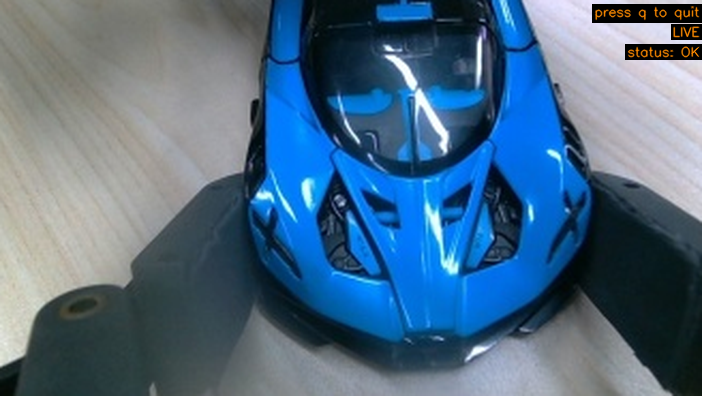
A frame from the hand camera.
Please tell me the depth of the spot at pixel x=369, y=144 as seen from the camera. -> It's roughly 9.0 centimetres from the lens.
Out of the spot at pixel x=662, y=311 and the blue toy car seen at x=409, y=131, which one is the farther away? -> The blue toy car seen at x=409, y=131 is further away.
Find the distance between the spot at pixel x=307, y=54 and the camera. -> It's 8.4 centimetres away.
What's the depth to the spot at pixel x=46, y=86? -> Around 13.6 centimetres.
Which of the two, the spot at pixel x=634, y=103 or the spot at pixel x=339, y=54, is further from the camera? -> The spot at pixel x=634, y=103 is further.
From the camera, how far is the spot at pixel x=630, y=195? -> Depth: 7.5 centimetres.
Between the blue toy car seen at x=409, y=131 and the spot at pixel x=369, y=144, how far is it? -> The distance is about 0.8 centimetres.
